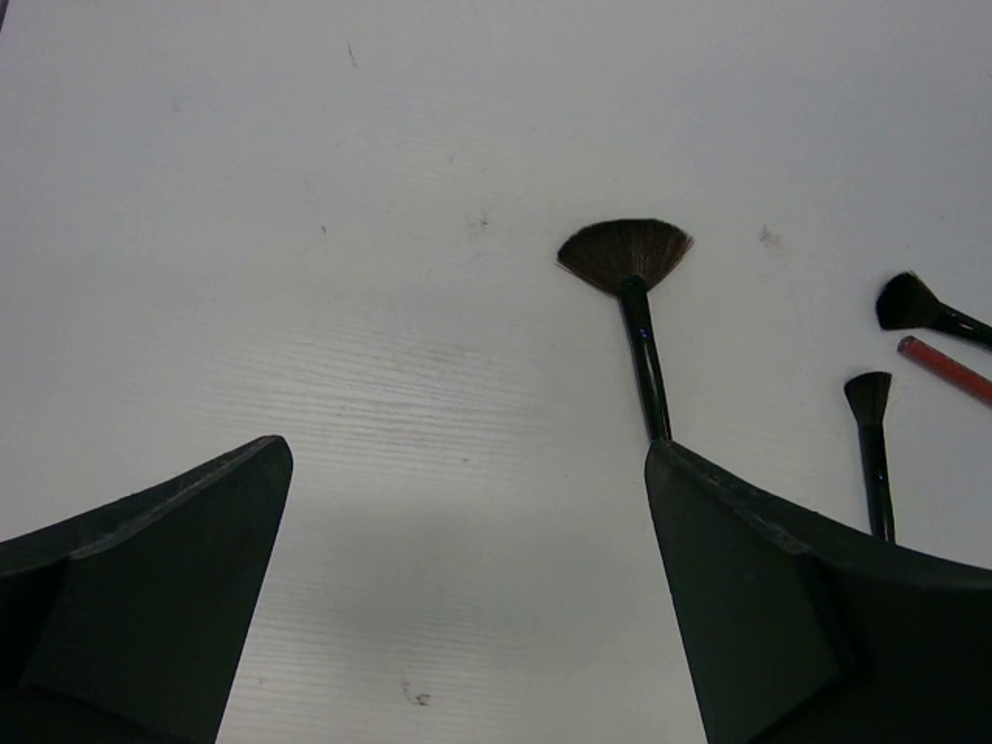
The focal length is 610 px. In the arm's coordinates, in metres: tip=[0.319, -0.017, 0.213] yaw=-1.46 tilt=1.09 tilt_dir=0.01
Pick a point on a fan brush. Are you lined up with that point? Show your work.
Fan brush: pixel (628, 256)
Spot straight below the gripper: (416, 477)
Error right in the picture: about 0.124 m
Error up in the picture: about 0.133 m
Picture right, in the arm's axes = (cos(yaw), sin(yaw)) = (cos(-1.46), sin(-1.46)) = (0.111, -0.994)
Picture up, in the arm's axes = (-sin(yaw), cos(yaw)) = (0.994, 0.111)
Move = error right * picture right + error up * picture up = 0.124 * (0.111, -0.994) + 0.133 * (0.994, 0.111) = (0.146, -0.108) m
Goal = tip + move = (0.319, -0.017) + (0.146, -0.108) = (0.465, -0.125) m
Length of the move = sqrt(0.146^2 + (-0.108)^2) = 0.182 m
Lined up (within 0.02 m)? 0.182 >= 0.02, so no
